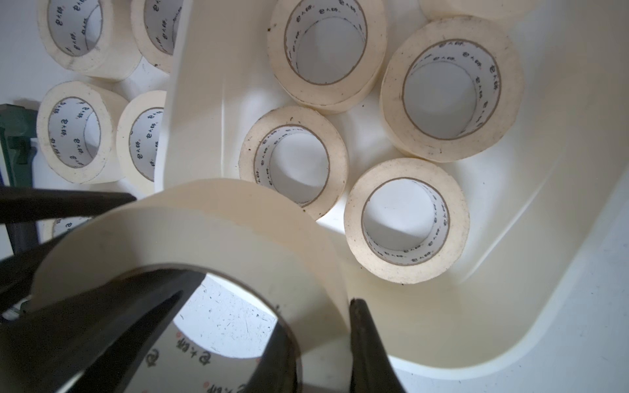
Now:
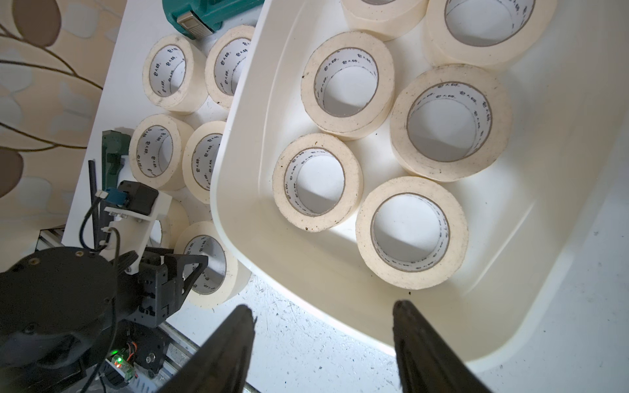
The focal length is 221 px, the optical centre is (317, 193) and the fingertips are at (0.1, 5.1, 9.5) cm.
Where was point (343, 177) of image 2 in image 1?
[327, 161]
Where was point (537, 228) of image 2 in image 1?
[545, 215]
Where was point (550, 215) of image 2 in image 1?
[563, 201]
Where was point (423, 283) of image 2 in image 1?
[420, 277]
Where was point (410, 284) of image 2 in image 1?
[406, 279]
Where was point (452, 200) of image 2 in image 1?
[453, 185]
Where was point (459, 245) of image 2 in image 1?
[460, 233]
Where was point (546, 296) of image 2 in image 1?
[561, 294]
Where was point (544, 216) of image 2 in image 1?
[554, 203]
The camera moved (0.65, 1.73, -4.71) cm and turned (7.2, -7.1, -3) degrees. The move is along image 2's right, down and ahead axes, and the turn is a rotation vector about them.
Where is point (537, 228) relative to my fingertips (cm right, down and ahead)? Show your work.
In image 1: (545, 215)
Lens distortion: small
With the camera's turn undone = (545, 215) rotated by (-7.2, 7.1, 3) degrees = (615, 265)
Parallax in x = 615 - 537 = 78 px
Pixels from centre = 615 - 317 = 298 px
Depth = (focal length * move right - pixels from centre * move ahead) / parallax = (221 * 0.65 - 298 * (-4.71)) / 78 = (143.65 - (-1403.58)) / 78 = 1547.23 / 78 = 19.8 cm
Right of the camera: about 19.8 cm
Down from the camera: about 2.9 cm
From the fingertips = (right, down, depth) - fingertips = (19.8, 2.9, 19.8) - (0.1, 5.1, 9.5) = (19.7, -2.2, 10.3) cm
Between the fingers? no
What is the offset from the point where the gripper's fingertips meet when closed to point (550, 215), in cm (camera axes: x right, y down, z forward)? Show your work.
In image 1: (563, 201)
Lens distortion: small
With the camera's turn undone = (563, 201) rotated by (-7.2, 7.1, 3) degrees = (638, 249)
Parallax in x = 638 - 550 = 88 px
Pixels from centre = 638 - 317 = 321 px
Depth = (focal length * move right - pixels from centre * move ahead) / parallax = (221 * 0.65 - 321 * (-4.71)) / 88 = (143.65 - (-1511.91)) / 88 = 1655.56 / 88 = 18.8 cm
Right of the camera = (x - centre x) * depth / focal length = (550 - 317) * 18.8 / 221 = 19.8 cm
Down from the camera = (y - centre y) * depth / focal length = (215 - 193) * 18.8 / 221 = 1.9 cm
From the fingertips = (right, down, depth) - fingertips = (19.8, 1.9, 18.8) - (0.1, 5.1, 9.5) = (19.7, -3.2, 9.3) cm
Between the fingers? no
